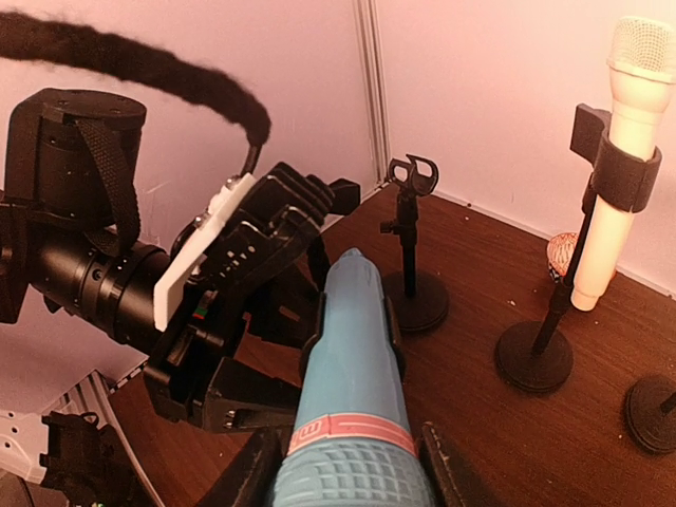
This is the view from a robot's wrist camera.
estimated depth of the cream microphone at column 604, row 248: 8.6 inches
deeper of the point at column 466, row 402 and the blue microphone at column 349, row 391: the point at column 466, row 402
front-most of the point at column 64, row 275, the empty mic stand at column 410, row 243: the point at column 64, row 275
